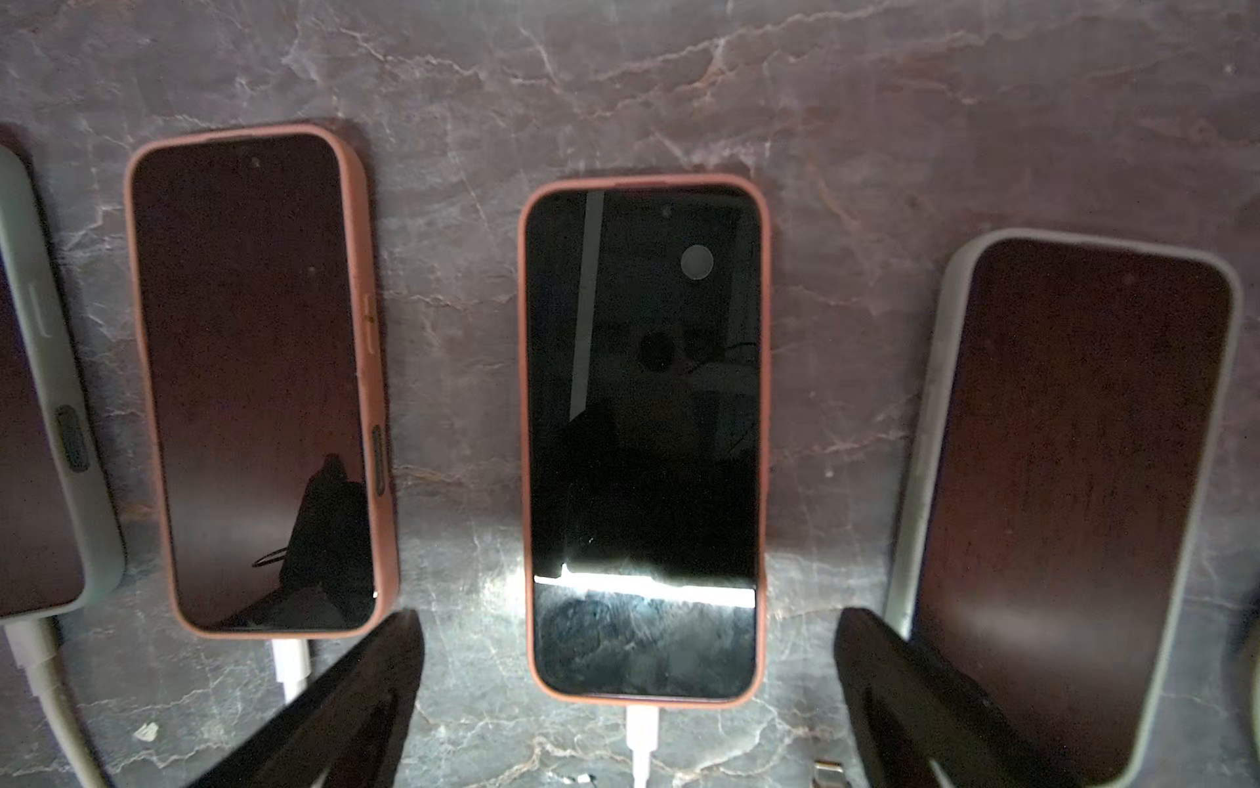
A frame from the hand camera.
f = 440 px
Set the gripper width for the phone at (247, 203): how wide is it?
Options: 3.0 inches | 8.2 inches | 1.8 inches | 5.0 inches
Answer:
3.0 inches
